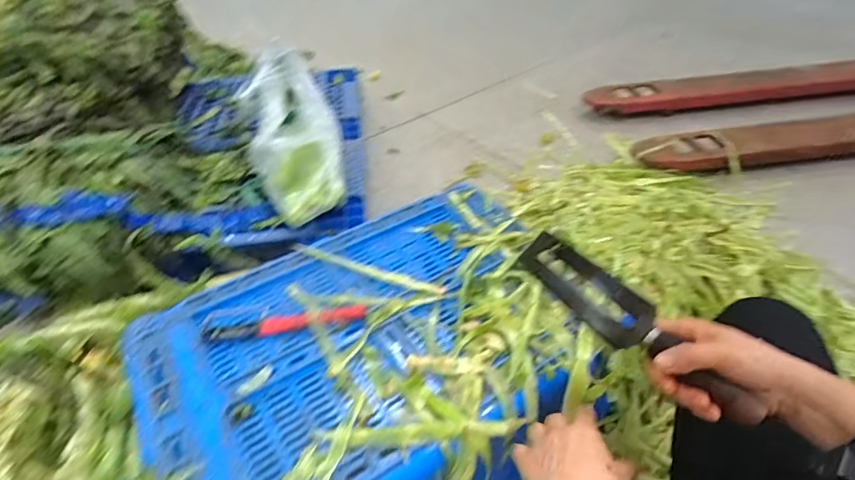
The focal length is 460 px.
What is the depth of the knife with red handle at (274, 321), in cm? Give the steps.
Endpoints: (203, 328), (366, 314)
True span ≈ 21.7 cm
Span in pixels = √((366 − 203)² + (328 − 314)²) = 164 px
Depth = focal length × true span / span in pixels = 460 × 21.7 / 164 = 60.9 cm
